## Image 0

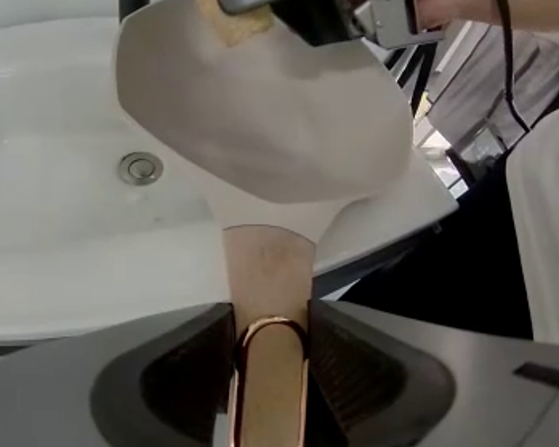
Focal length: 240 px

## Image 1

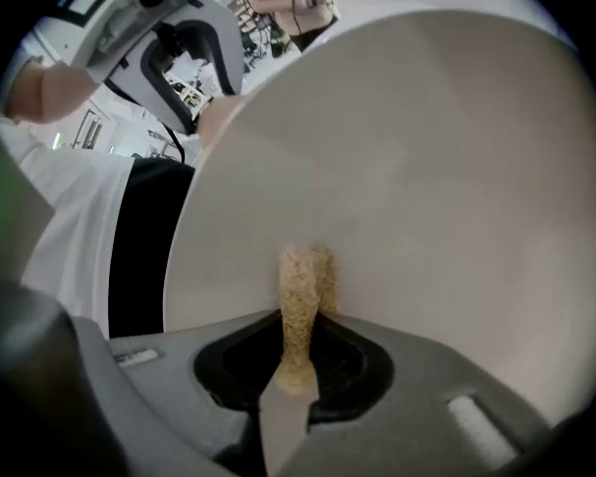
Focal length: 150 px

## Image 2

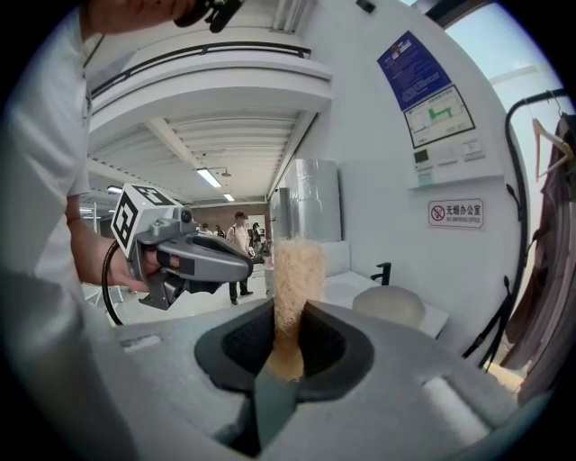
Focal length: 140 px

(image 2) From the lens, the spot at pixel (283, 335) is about 90 mm away.
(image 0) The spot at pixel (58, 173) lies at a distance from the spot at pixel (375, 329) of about 372 mm.
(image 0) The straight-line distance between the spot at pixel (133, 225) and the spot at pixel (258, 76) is 248 mm.
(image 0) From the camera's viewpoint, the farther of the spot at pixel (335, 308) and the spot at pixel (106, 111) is the spot at pixel (106, 111).
